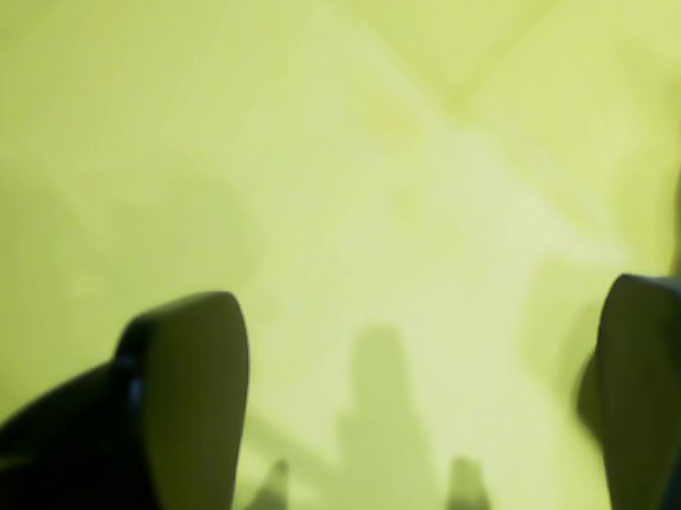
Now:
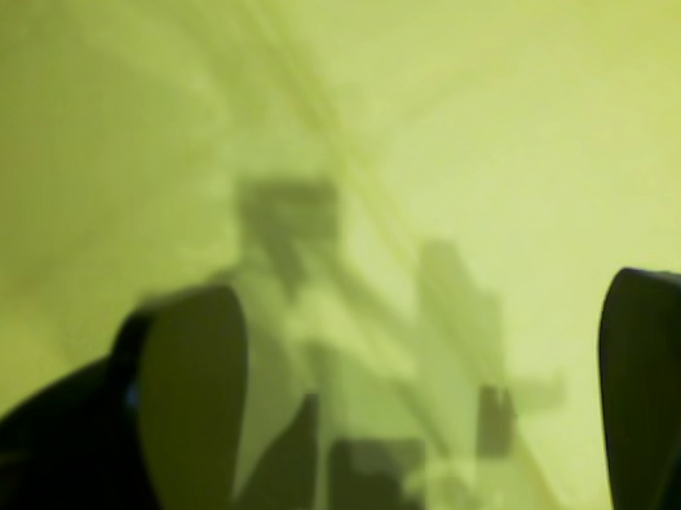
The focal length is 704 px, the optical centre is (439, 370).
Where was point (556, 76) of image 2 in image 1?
[295, 354]
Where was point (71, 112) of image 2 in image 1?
out of view
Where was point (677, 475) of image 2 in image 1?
on the gripper
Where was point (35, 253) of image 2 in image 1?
out of view
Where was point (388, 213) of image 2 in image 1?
out of view
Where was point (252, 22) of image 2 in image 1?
out of view
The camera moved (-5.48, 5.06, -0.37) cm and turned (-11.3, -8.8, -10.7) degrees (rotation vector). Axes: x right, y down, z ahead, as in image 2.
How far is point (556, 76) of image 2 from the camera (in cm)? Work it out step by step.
In image 1: (295, 354)
Lens distortion: small
Without the rotation = (295, 354) rotated by (11.3, 8.8, 10.7) degrees = (421, 198)
Shift in x = 421 - 556 = -135 px
Pixels from centre = 421 - 439 = -18 px
Depth = (focal length * move right - pixels from centre * move ahead) / shift = (704 * (-5.48) - (-18) * (-0.37)) / (-135) = (-3857.92 - 6.66) / (-135) = -3864.58 / (-135) = 28.6 cm
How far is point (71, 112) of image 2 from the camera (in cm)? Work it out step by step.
In image 1: out of view, so can't triangulate
Depth by eye ~ 30.8 cm
